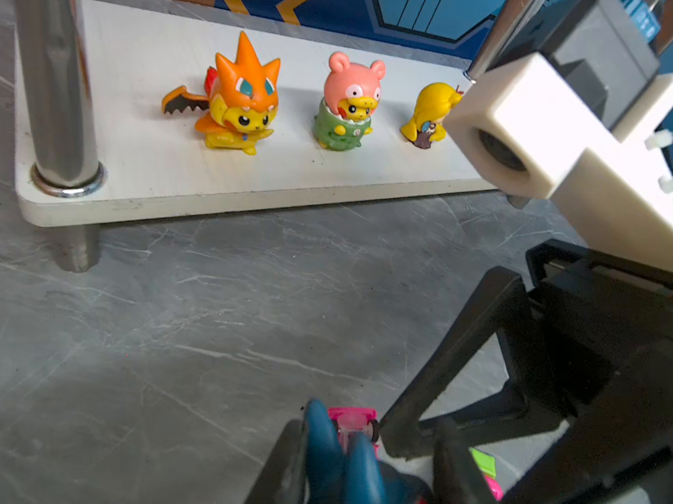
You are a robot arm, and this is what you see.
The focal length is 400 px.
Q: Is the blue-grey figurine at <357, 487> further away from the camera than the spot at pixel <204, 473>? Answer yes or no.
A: no
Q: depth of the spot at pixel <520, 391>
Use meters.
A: approximately 0.162 m
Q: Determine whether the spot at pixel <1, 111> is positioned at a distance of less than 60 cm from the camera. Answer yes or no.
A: yes
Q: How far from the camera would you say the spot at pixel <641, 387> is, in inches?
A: approximately 3.6 in
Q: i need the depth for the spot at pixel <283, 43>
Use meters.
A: approximately 0.380 m
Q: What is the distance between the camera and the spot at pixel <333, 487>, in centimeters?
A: approximately 8.2 cm
